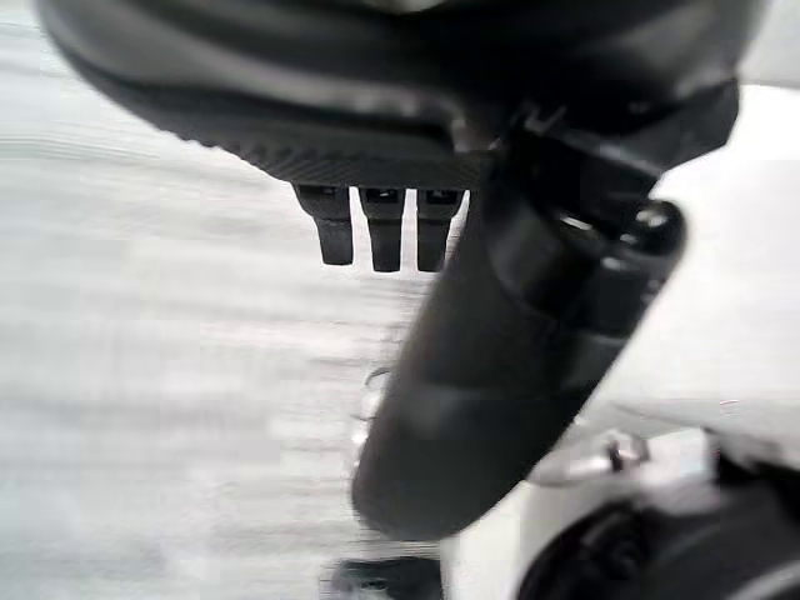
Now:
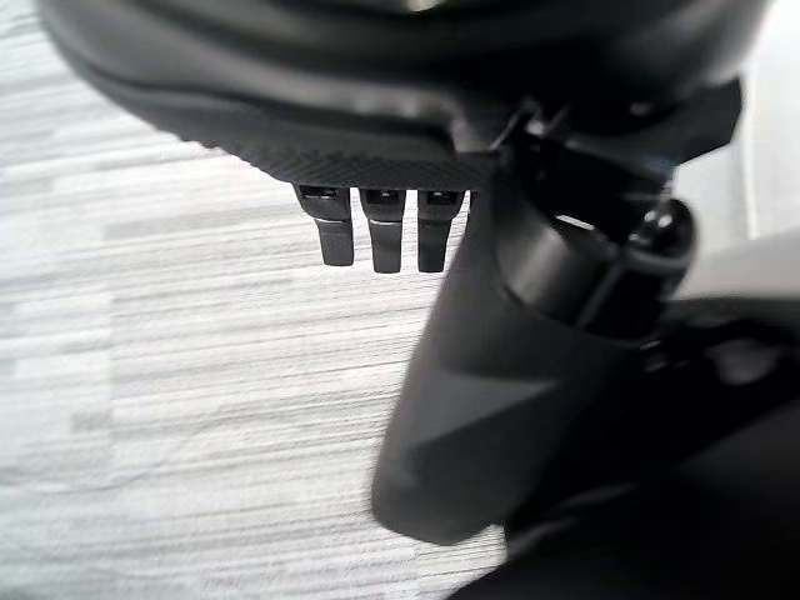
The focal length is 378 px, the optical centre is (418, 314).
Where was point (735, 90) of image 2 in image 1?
on the gripper
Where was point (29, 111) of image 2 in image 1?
out of view
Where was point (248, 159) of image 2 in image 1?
on the gripper
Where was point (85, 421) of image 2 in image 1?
out of view
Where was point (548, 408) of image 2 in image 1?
on the gripper
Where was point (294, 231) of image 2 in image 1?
[157, 213]
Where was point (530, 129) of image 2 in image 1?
on the gripper
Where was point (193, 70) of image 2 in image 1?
on the gripper
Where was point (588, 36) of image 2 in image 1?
on the gripper
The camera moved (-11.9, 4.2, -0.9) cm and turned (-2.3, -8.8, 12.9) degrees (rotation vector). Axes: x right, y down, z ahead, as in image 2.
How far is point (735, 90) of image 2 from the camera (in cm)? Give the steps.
Match in image 1: it moves with the camera, so can't triangulate
Depth ≈ 5.0 cm
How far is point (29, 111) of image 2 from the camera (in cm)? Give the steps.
Match in image 1: out of view, so can't triangulate
Depth ≈ 66.2 cm
